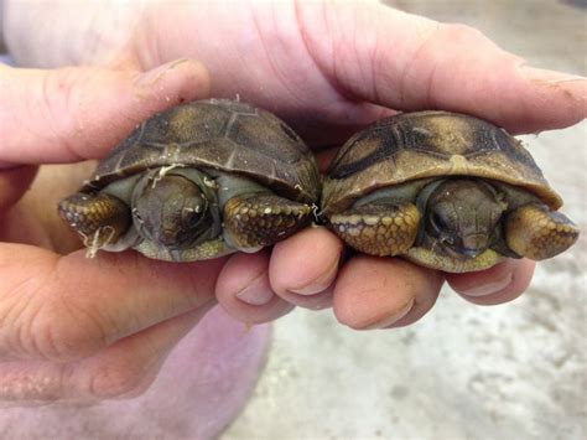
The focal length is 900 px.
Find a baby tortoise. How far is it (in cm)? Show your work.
Position in the image: (197, 186)
Opposite edges: (58, 211), (313, 161)
Size in pixels = sqrt((313 - 58)^2 + (211 - 161)^2) = 260 px
Real size ≈ 4.5 cm
Depth = focal length * real size / size in pixels = 900 * 4.5 / 260 = 15.6 cm
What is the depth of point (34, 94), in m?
0.180
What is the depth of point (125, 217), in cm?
16.0
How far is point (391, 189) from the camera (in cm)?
15.6
